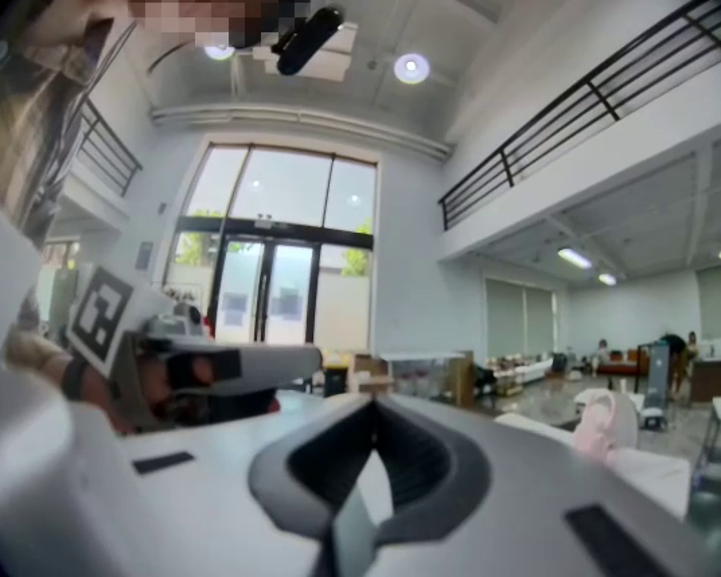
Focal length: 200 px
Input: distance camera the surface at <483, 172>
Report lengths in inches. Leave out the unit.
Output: 109.7
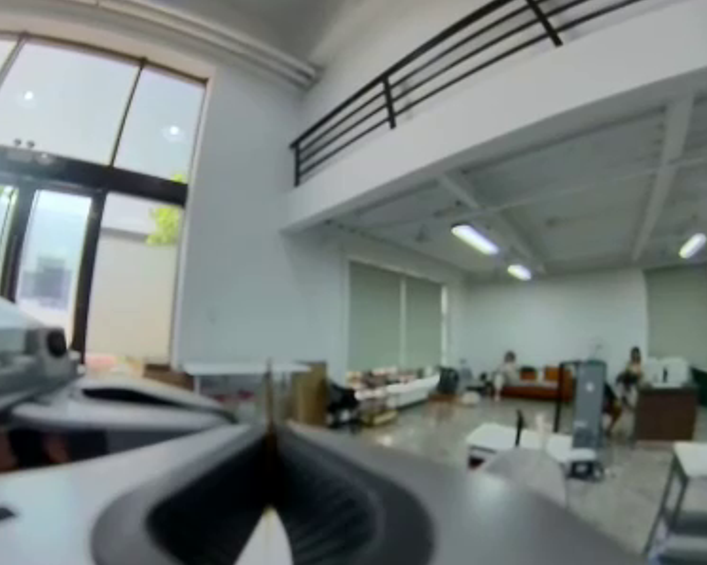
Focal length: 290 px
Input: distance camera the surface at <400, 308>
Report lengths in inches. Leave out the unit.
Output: 214.5
